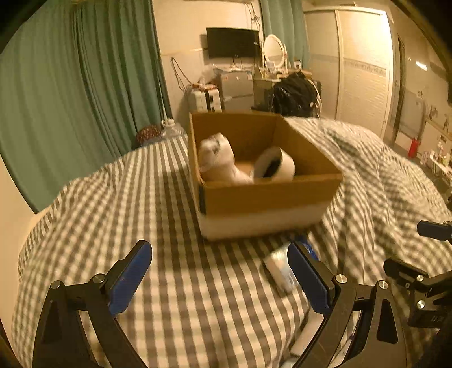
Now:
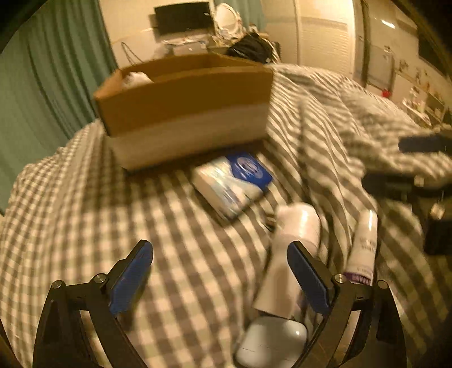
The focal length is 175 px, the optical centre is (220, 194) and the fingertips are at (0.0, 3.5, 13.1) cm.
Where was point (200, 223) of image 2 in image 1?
[265, 293]
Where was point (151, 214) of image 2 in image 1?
[229, 282]
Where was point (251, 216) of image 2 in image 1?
[299, 290]
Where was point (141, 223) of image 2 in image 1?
[220, 289]
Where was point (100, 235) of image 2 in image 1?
[183, 295]
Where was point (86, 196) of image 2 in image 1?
[162, 251]
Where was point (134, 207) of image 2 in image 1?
[212, 272]
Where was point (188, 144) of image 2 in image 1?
[262, 228]
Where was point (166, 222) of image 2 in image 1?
[241, 291]
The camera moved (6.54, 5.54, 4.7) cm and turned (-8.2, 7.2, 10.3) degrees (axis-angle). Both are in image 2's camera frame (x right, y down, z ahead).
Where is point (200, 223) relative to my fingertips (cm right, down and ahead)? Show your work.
Match in image 1: (265, 293)
Lens distortion: too large to triangulate
Depth by eye ≈ 14.8 cm
Right of the camera = (x - centre x) · depth / focal length = (200 - 220) · 14.8 / 175 = -1.7 cm
Down from the camera = (y - centre y) · depth / focal length = (223 - 194) · 14.8 / 175 = 2.5 cm
Offset = (right, down, depth) - fingertips = (-1.7, 2.5, 14.8) - (0.0, 3.5, 13.1) = (-1.7, -1.0, 1.7) cm
Would closing now pinch that exact spot? no
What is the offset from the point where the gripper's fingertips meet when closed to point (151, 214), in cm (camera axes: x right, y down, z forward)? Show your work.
Match in image 1: (229, 282)
Lens distortion: too large to triangulate
Depth by eye ≈ 15.3 cm
Right of the camera ≈ -6.4 cm
Down from the camera ≈ 1.8 cm
Offset = (right, down, depth) - fingertips = (-6.4, 1.8, 15.3) - (0.0, 3.5, 13.1) = (-6.4, -1.7, 2.2) cm
Would closing now pinch that exact spot? no
